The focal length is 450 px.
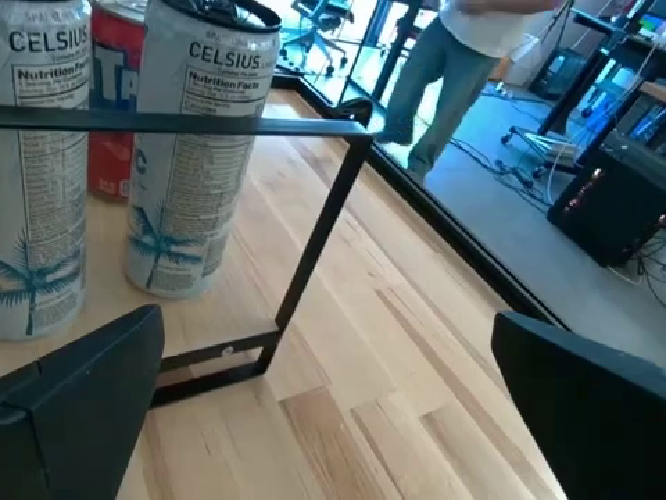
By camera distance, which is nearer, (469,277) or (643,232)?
(469,277)

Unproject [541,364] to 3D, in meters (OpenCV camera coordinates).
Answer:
(0.042, 0.023, 0.094)

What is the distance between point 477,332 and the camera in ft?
1.37

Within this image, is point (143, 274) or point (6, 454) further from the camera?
point (143, 274)

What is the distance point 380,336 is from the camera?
0.37m

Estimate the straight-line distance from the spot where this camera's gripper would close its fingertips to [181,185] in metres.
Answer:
0.13

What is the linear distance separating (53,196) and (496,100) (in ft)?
16.00

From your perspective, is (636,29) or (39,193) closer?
(39,193)

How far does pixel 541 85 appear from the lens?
4631mm

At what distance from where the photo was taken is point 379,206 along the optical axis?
20.79 inches

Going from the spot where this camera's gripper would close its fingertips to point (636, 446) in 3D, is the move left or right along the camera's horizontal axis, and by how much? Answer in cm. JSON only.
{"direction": "right", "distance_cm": 4.6}

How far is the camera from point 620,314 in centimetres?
232.6

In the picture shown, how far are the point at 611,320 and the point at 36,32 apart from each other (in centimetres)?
257.8

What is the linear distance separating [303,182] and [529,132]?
12.125 ft

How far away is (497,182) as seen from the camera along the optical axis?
309.9cm

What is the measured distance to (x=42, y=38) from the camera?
0.13 m

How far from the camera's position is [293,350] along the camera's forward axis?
1.077 feet

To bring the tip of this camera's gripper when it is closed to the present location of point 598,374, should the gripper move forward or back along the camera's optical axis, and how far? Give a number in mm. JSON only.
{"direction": "back", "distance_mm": 30}

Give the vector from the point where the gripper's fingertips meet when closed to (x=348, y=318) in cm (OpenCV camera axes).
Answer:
(1.1, 3.9, 26.4)

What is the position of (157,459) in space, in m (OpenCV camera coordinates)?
(-0.096, 0.115, 0.238)

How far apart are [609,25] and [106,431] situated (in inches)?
162.33

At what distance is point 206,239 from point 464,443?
230 mm

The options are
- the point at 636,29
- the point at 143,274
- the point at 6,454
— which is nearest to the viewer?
the point at 6,454

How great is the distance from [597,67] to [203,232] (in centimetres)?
402.1

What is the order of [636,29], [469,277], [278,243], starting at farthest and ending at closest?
[636,29] > [469,277] > [278,243]

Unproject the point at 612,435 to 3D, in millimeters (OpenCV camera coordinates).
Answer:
(46, 31, 78)

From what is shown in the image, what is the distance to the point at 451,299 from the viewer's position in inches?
17.43
